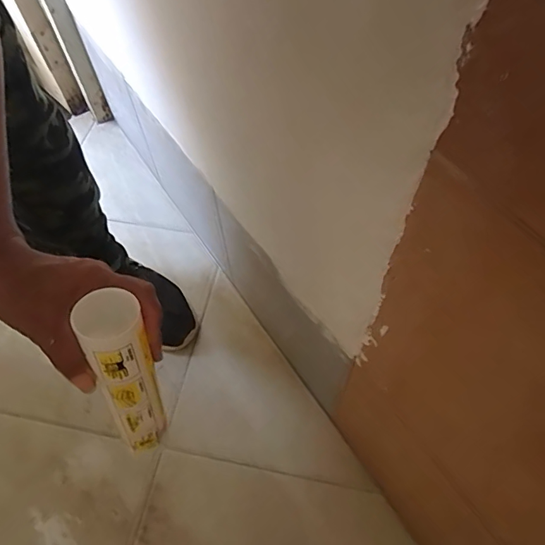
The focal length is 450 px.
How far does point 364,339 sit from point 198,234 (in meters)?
0.600

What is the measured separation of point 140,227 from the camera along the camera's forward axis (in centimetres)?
100.3

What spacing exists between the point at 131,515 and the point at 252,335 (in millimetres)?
349

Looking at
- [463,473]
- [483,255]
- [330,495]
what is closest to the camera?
[483,255]

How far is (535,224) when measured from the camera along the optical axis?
0.632 ft

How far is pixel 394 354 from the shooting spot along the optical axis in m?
0.393

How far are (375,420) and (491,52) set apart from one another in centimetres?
45.5

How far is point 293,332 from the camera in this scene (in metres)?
0.654

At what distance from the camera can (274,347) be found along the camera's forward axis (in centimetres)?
83.3

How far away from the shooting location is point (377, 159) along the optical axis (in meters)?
0.269

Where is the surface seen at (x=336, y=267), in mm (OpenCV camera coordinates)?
(57, -4, 400)

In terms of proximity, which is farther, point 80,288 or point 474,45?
point 80,288

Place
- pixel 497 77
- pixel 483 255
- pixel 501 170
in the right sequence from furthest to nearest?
pixel 483 255, pixel 501 170, pixel 497 77

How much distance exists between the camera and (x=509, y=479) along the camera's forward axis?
32.5cm

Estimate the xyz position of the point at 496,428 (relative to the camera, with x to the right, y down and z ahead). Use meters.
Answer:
(0.151, 0.105, 0.303)

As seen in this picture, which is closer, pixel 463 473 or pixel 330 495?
pixel 463 473

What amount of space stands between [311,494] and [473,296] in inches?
22.19

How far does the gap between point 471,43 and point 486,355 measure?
0.574 feet

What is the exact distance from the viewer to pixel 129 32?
619 millimetres

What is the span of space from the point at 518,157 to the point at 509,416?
17.7 centimetres

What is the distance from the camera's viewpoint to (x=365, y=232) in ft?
1.078

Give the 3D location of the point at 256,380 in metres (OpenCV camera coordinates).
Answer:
(-0.029, 0.194, 0.812)

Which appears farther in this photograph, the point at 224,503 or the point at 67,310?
the point at 224,503
